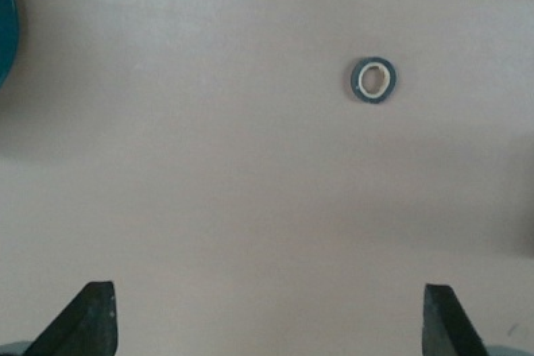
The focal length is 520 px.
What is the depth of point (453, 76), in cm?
62.4
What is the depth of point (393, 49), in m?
0.619
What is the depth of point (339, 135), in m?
0.630
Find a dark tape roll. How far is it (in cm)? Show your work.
Pixel: (368, 64)
Endpoints: (373, 57), (373, 103)
Span in the image = 103 - 57 = 46 px
Real span: about 5.4 cm
Depth = focal length * real span / span in the image = 520 * 5.4 / 46 = 61.0 cm
